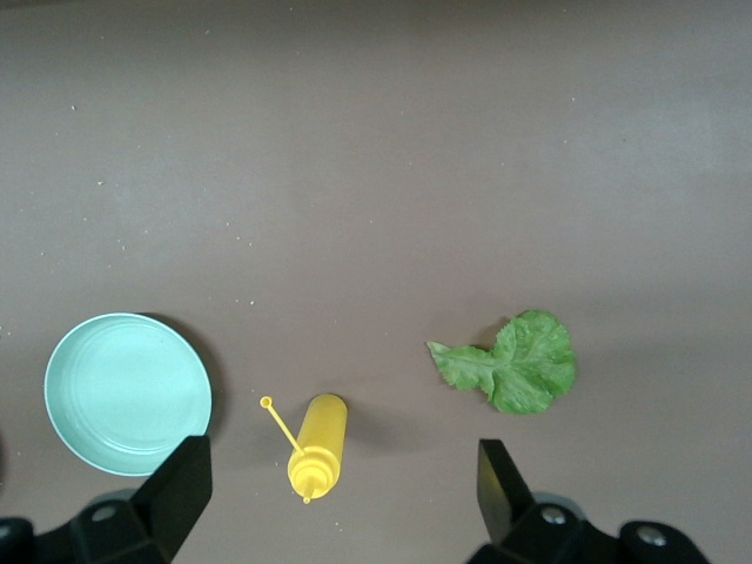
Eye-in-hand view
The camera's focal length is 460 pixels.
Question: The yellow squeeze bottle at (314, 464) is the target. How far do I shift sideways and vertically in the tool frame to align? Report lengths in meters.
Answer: You'd move 0.044 m to the left and 0.126 m down.

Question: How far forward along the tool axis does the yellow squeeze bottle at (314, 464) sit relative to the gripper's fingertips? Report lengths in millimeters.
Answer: 222 mm forward.

